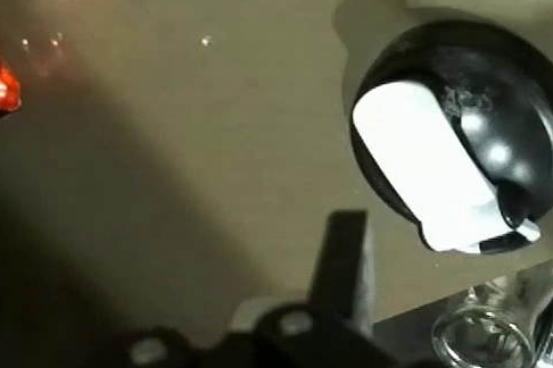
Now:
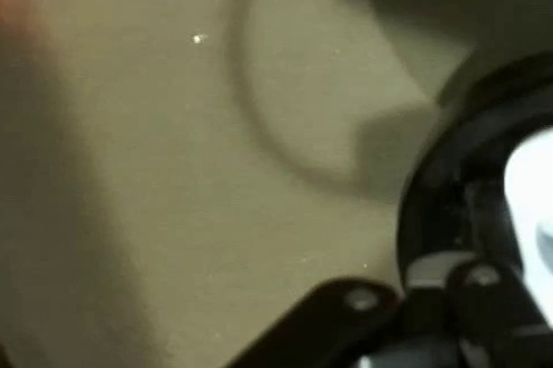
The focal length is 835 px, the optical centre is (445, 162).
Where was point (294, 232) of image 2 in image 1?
[343, 172]
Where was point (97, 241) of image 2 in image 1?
[206, 226]
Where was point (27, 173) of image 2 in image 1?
[136, 189]
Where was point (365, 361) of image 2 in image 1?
on the gripper
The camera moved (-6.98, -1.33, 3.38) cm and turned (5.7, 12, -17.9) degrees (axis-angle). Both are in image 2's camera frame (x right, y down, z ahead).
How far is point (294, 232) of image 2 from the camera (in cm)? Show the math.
In image 1: (343, 172)
Lens distortion: small
With the camera's turn undone = (343, 172) rotated by (-5.7, -12, 17.9) degrees = (149, 195)
Parallax in x = 149 - 294 = -145 px
Pixels from centre = 149 - 445 = -296 px
Depth = (focal length * move right - pixels from centre * move ahead) / parallax = (835 * (-6.98) - (-296) * 3.38) / (-145) = (-5828.3 - (-1000.48)) / (-145) = -4827.82 / (-145) = 33.3 cm
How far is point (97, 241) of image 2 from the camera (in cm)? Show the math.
In image 1: (206, 226)
Lens distortion: small
With the camera's turn undone = (206, 226) rotated by (-5.7, -12, 17.9) degrees = (-22, 205)
Parallax in x = -22 - 97 = -119 px
Pixels from centre = -22 - 445 = -467 px
Depth = (focal length * move right - pixels from centre * move ahead) / parallax = (835 * (-6.98) - (-467) * 3.38) / (-119) = (-5828.3 - (-1578.46)) / (-119) = -4249.84 / (-119) = 35.7 cm
